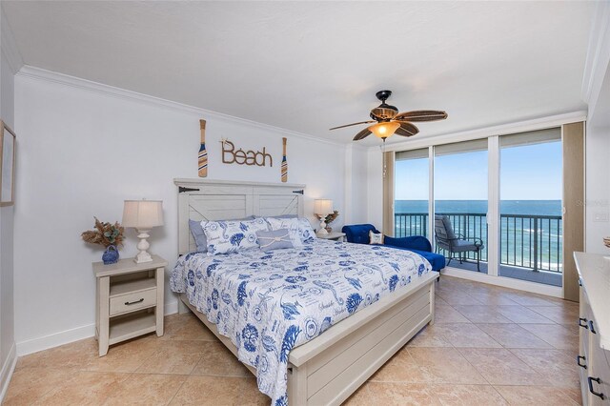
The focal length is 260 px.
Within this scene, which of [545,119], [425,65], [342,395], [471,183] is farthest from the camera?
[471,183]

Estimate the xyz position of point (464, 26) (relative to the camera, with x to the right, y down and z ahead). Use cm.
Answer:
(104, -115, 169)

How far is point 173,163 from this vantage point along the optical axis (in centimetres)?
304

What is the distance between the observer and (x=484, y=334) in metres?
2.58

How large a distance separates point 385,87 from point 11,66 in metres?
3.14

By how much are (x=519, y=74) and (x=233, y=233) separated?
10.3 ft

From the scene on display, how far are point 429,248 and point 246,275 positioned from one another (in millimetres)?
3166

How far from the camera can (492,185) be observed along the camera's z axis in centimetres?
410

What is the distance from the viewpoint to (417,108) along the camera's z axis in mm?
3135

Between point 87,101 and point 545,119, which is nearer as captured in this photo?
point 87,101

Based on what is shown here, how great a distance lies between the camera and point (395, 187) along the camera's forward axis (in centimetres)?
522

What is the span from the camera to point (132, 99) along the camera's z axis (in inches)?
108

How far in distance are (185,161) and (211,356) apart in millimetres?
2133

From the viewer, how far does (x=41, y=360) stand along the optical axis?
6.98ft

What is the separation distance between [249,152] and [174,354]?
254 centimetres

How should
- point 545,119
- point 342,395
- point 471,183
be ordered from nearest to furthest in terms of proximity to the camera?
point 342,395 → point 545,119 → point 471,183

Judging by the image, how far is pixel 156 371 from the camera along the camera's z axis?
2.00 metres

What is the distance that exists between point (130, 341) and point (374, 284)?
7.51 feet

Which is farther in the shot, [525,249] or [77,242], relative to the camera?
[525,249]

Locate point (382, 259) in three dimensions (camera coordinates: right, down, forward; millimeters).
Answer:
(733, 535, 2447)

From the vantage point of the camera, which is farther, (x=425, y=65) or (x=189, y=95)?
(x=189, y=95)

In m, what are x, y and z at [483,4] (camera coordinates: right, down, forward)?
(1.03, -1.15, 1.50)

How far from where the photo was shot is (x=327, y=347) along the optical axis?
1.49m
